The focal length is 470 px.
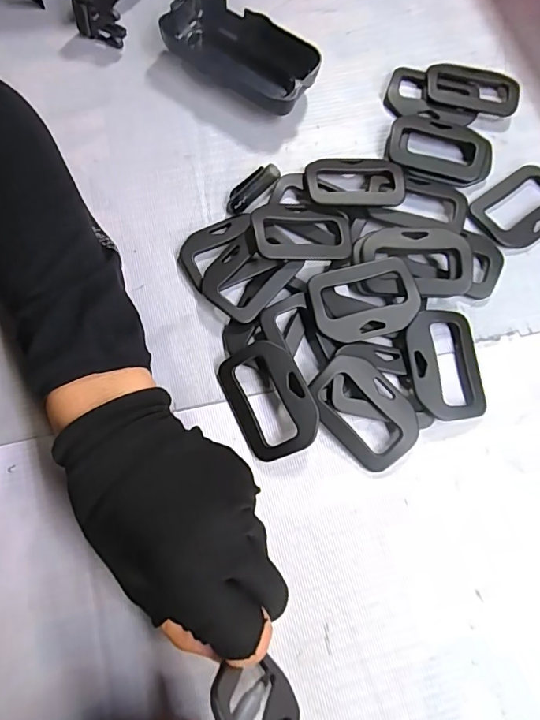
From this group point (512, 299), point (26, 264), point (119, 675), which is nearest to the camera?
point (26, 264)

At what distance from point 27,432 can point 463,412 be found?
23.8 centimetres

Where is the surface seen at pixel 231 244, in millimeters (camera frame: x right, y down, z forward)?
(-25, -72, 279)

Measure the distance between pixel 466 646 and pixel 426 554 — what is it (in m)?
0.042

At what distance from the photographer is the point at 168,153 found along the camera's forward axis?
0.296 m

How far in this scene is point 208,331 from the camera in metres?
0.273

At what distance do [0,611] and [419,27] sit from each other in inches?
18.02

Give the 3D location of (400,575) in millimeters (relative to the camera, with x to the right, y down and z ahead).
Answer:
(63, 105, 260)

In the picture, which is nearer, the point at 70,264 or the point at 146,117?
the point at 70,264

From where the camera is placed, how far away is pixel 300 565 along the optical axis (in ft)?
0.836

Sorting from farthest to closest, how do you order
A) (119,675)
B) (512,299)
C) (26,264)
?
(512,299) > (119,675) > (26,264)

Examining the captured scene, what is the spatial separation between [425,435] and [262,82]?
0.824ft

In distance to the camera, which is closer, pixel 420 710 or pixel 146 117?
pixel 420 710

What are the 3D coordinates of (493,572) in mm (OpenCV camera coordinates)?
(110, 103, 264)

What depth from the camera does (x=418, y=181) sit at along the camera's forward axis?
304mm

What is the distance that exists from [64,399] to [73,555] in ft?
0.294

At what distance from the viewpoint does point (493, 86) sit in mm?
327

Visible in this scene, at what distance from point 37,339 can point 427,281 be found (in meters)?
0.213

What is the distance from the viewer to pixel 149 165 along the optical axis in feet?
0.963

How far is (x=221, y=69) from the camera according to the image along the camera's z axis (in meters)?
0.314

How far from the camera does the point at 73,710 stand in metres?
0.232

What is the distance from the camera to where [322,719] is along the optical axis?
24.3cm
